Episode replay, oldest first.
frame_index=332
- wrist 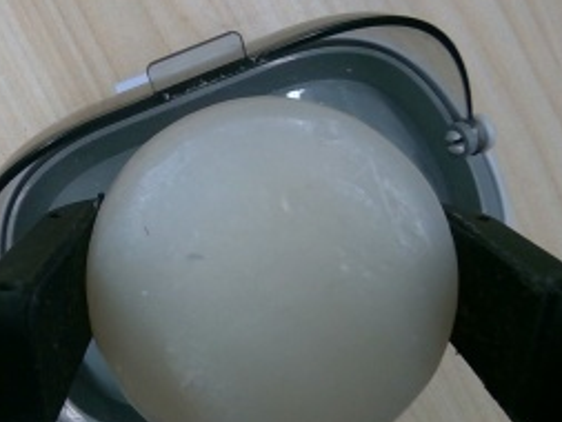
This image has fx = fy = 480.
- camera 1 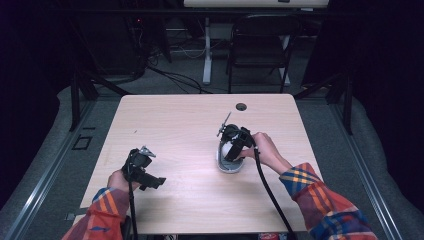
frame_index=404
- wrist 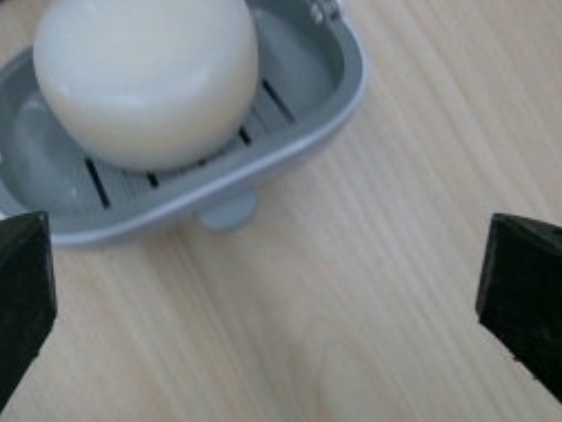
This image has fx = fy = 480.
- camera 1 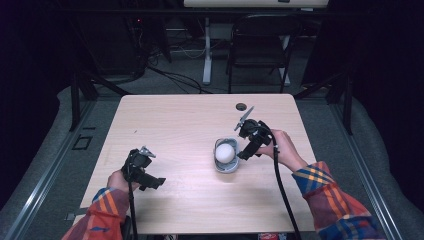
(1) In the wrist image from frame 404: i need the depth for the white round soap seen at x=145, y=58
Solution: 13.9 cm.
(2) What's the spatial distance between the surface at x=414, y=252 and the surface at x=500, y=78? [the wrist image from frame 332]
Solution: 12.8 cm.
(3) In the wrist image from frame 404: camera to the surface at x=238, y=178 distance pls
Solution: 14.7 cm.
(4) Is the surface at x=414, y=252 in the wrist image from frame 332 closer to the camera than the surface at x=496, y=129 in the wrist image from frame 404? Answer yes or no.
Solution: Yes.
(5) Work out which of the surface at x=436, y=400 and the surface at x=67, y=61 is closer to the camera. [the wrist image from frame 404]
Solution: The surface at x=67, y=61.
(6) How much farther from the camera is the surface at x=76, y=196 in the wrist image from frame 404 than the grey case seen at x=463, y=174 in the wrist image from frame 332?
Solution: 2.9 cm.
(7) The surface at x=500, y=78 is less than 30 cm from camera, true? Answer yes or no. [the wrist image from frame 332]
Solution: Yes.
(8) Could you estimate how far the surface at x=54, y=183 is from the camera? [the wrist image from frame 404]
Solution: 15.9 cm.
